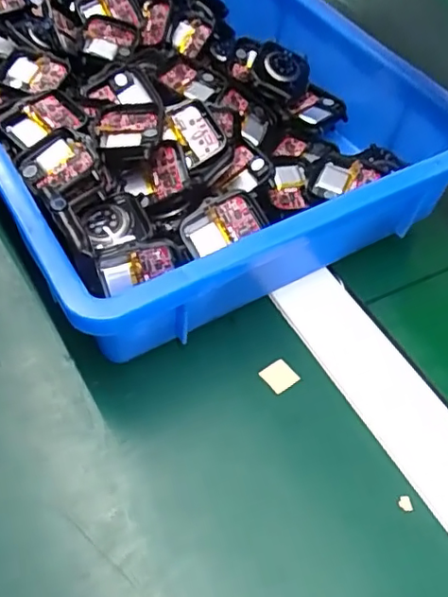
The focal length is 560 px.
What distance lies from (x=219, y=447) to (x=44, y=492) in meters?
0.082

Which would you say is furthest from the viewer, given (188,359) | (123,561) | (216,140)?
(216,140)

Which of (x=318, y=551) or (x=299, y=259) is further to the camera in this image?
(x=299, y=259)

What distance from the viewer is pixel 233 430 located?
10.51 inches

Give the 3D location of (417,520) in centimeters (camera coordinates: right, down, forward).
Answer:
(8.7, 10.0, 24.8)

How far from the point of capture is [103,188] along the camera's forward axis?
0.291 metres

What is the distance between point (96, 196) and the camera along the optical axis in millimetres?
288

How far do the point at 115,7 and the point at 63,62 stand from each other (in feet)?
0.220

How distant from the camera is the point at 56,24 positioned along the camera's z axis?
39.7 centimetres

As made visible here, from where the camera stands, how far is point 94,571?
22.5 centimetres

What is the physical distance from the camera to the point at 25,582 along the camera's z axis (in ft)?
0.723

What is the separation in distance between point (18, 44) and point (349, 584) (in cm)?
38.5

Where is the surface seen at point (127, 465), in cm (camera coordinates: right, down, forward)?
(-4.5, 7.8, 25.5)

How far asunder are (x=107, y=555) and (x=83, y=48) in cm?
33.0

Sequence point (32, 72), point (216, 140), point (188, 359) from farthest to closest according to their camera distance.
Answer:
point (32, 72) → point (216, 140) → point (188, 359)

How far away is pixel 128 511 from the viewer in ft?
0.787

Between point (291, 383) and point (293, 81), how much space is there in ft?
0.702

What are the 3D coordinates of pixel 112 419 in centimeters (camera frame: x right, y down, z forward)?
(-5.5, 6.0, 27.1)

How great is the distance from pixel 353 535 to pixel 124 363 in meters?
0.137

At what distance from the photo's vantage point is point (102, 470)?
25.2 cm

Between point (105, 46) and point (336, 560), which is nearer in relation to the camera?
point (336, 560)

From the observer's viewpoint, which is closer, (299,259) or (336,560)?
(336,560)

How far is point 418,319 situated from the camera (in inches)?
12.87
